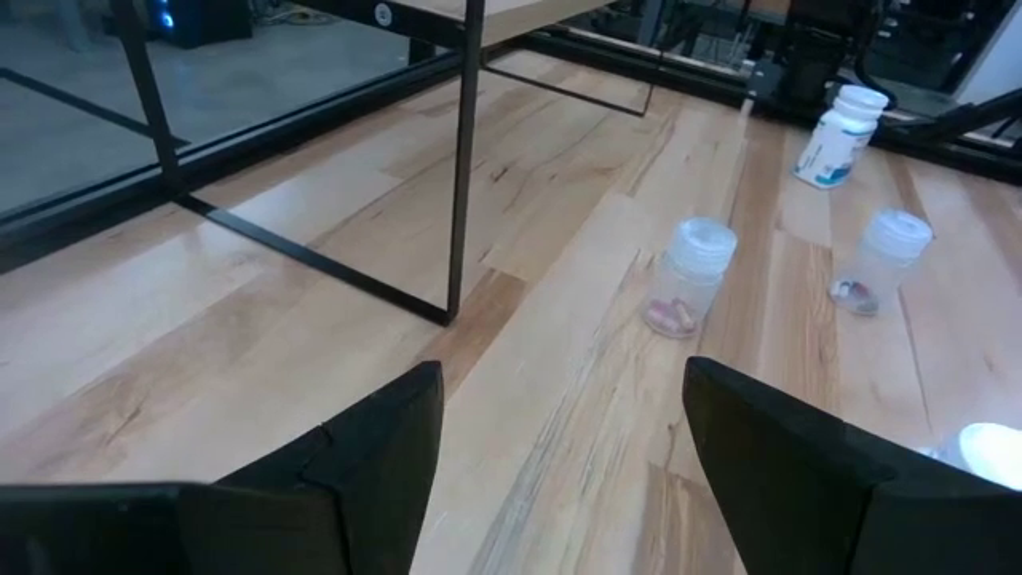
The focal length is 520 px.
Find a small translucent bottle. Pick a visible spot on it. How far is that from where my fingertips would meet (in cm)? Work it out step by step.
Where the fingertips would meet: pixel (563, 384), depth ≈ 11.0 cm
Small translucent bottle: pixel (693, 262), depth ≈ 26.4 cm
Forward = object depth - fingertip depth = 26.4 - 11.0 = 15.4 cm
Right of the fingertips ≈ 8.1 cm
Down from the fingertips ≈ -3.5 cm
Straight-line distance = sqrt(forward^2 + right^2 + down^2) = sqrt(15.4^2 + 8.1^2 + (-3.5)^2) = 17.7 cm
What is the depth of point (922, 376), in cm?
29.8
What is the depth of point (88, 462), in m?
0.191
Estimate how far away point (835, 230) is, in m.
0.425
